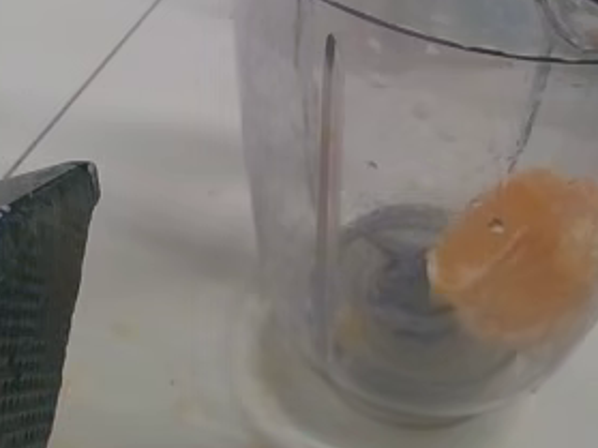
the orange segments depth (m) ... 0.196
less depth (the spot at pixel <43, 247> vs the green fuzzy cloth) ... not in view
